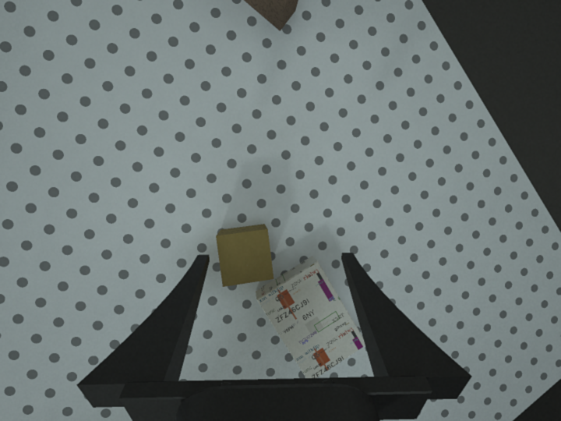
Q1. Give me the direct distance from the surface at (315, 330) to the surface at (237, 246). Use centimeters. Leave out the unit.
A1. 10.3

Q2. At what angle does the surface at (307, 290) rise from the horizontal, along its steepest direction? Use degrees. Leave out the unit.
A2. 0

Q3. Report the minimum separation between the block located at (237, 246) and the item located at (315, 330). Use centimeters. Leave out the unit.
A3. 1.3

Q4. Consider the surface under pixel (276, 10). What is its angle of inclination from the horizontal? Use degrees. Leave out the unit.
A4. 90

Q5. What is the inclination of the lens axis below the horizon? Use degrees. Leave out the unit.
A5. 82

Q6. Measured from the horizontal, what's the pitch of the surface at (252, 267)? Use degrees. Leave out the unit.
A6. 0

